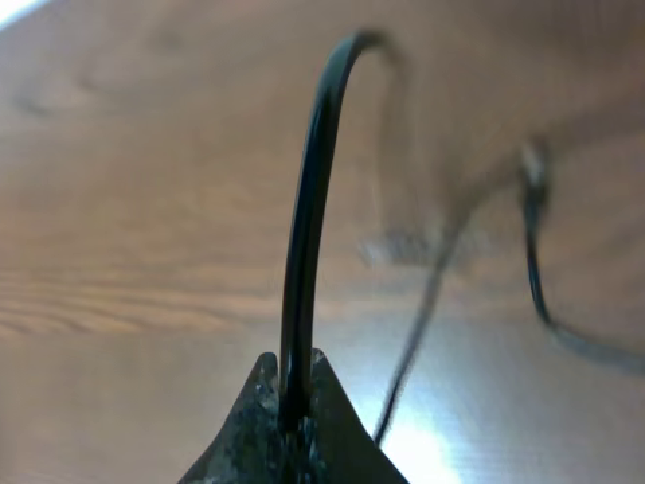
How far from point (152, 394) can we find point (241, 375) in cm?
9.7

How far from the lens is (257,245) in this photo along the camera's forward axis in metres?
0.334

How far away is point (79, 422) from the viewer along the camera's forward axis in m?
0.409

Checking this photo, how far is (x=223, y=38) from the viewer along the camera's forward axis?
0.346 meters

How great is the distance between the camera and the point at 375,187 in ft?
0.985

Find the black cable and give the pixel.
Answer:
(304,227)

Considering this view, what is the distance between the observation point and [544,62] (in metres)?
0.264

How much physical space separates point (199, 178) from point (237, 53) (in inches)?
4.09

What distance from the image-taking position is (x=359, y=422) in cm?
7.1

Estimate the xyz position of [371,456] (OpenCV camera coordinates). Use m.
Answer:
(0.007, 0.030, 0.061)

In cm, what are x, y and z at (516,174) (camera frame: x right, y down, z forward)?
(11.4, -4.0, 26.9)

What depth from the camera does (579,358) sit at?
258mm

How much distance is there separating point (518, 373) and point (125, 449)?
339mm

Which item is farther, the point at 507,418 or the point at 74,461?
the point at 74,461

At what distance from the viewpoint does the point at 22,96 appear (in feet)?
1.455

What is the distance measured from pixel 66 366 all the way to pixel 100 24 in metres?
0.339

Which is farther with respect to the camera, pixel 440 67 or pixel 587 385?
pixel 440 67

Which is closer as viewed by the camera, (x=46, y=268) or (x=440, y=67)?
(x=440, y=67)
